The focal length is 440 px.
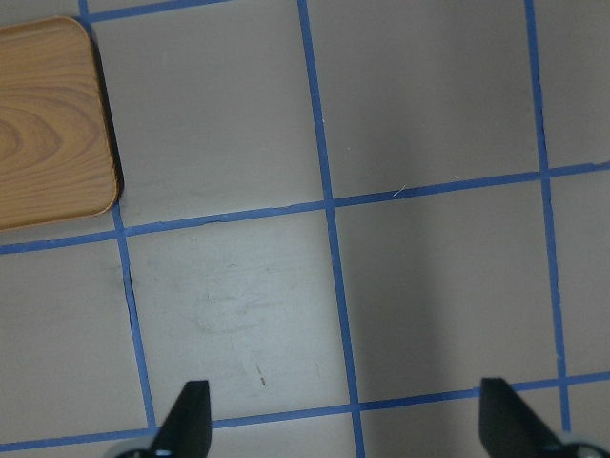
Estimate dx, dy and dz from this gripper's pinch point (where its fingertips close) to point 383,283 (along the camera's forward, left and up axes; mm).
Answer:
(342, -73, -5)

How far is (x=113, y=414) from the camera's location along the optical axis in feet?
1.717

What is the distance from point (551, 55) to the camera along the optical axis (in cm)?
47.8

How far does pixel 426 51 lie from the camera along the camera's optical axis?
48.1 centimetres

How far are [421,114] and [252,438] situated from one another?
0.422m

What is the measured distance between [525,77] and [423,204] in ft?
0.577

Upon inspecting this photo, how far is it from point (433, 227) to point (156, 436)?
426mm

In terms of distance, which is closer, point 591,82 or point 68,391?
point 591,82

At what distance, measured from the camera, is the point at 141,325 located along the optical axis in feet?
1.686

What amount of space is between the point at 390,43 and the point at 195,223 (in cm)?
29.4

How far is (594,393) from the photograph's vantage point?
506mm

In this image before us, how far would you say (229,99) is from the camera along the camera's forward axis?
0.491 metres

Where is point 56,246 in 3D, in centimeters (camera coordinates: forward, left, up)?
(50.9, 29.2, -2.1)

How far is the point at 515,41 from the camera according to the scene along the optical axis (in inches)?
18.82

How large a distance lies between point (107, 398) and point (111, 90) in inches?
14.10

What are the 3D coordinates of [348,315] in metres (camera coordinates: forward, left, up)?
(0.507, -0.045, -0.100)

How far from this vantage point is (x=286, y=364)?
1.684 ft

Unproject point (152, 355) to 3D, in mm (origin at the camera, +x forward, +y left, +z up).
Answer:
(516, 184, -149)

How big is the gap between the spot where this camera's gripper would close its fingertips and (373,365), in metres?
0.370

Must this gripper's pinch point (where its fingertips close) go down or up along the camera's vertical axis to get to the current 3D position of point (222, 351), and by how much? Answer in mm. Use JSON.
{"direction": "down", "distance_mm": 85}

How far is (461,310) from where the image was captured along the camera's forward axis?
503mm

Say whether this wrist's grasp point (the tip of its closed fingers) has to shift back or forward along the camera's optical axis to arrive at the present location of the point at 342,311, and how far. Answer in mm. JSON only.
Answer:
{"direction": "forward", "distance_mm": 346}

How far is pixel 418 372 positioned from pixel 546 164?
27.5 centimetres
